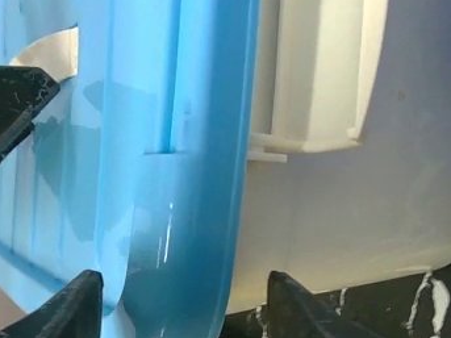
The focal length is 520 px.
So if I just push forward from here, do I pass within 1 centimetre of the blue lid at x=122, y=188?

No

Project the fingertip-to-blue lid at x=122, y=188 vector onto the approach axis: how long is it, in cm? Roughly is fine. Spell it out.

Three centimetres

